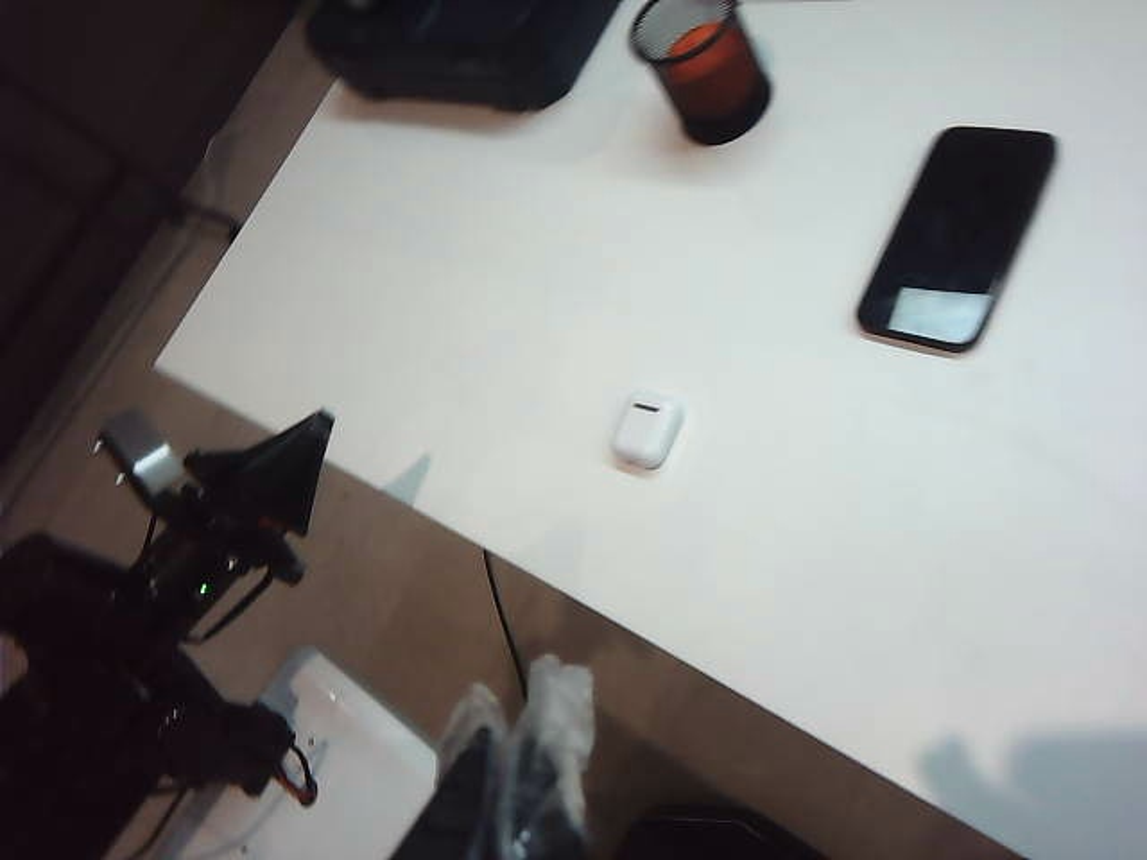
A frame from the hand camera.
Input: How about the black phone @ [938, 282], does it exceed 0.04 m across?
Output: Yes.
